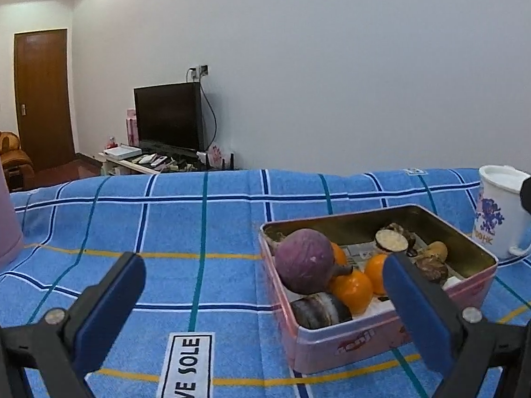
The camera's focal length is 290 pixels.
Since the dark monitor won't move, the round purple radish must go to the left in the image to meet it.
Which way the blue checked cloth at (194, 226) moves to reach the round purple radish, left or right in the image: right.
In this shot, the vertical image direction of the dark monitor with respect to the round purple radish is up.
the depth move for the dark monitor to reach the blue checked cloth at (194, 226), relative to the camera, is closer
Against the dark monitor, in depth from the camera, the round purple radish is closer.
